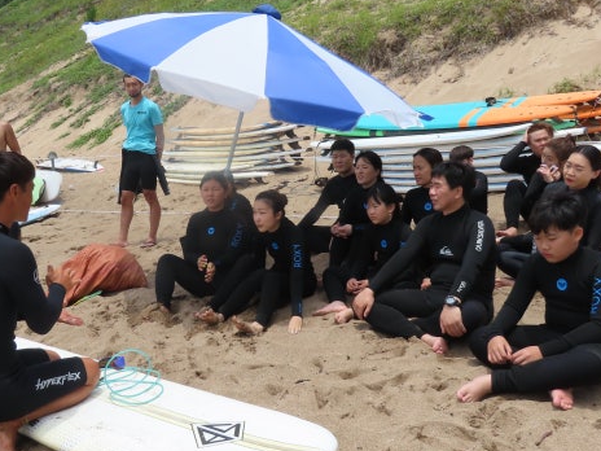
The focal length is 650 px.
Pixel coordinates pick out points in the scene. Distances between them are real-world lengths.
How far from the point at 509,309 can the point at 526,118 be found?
3.77 meters

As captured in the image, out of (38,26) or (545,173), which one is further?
(38,26)

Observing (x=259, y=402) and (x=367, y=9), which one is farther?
(x=367, y=9)

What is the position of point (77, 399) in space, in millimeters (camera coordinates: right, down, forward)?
(-1050, 819, 2988)

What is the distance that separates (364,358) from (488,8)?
7.88 metres

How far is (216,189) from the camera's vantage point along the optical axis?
436 cm

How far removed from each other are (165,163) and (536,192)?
6151 millimetres

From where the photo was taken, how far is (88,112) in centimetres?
1469

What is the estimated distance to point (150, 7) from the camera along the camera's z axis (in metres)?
19.9

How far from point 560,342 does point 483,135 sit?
3811 millimetres

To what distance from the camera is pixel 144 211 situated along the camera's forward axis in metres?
7.65

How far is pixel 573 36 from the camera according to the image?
903 cm

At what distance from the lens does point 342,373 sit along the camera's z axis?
3385mm

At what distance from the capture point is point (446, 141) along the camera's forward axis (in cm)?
672

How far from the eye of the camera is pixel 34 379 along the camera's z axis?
2771 millimetres

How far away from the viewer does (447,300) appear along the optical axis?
3513 mm

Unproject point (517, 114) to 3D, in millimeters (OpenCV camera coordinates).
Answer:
(2158, -1105, 6641)

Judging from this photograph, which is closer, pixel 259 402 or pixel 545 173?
pixel 259 402

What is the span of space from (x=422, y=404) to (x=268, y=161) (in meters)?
6.21

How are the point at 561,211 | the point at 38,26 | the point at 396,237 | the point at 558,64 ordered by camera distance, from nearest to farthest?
the point at 561,211
the point at 396,237
the point at 558,64
the point at 38,26

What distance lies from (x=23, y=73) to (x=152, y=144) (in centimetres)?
1739

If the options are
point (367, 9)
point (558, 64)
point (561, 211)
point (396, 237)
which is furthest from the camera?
point (367, 9)

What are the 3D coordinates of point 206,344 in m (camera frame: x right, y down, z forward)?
(-0.57, 0.72, 3.90)
